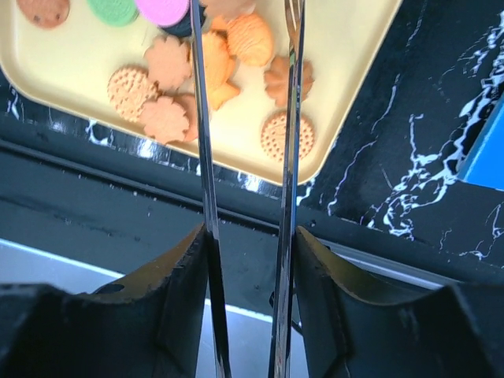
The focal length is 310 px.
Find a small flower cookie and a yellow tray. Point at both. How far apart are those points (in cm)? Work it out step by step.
Small flower cookie: at (167, 57), depth: about 25.7 cm
Yellow tray: at (61, 67), depth: about 28.0 cm
Gap in the image plane: about 10.4 cm
Depth gap = 28.0 - 25.7 = 2.3 cm
Straight-line distance = sqrt(gap in the image plane^2 + depth gap^2) = sqrt(10.4^2 + 2.3^2) = 10.7 cm
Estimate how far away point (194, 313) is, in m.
0.108
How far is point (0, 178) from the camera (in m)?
0.337
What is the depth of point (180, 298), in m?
0.088
